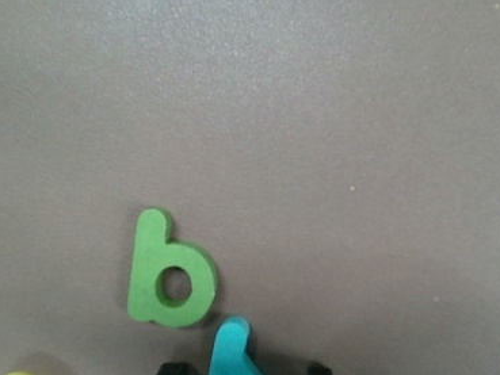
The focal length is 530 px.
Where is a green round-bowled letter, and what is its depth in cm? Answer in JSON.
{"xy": [157, 252], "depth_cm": 14.8}
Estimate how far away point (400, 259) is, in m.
0.154
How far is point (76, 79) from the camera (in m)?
0.153
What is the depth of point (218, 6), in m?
0.151
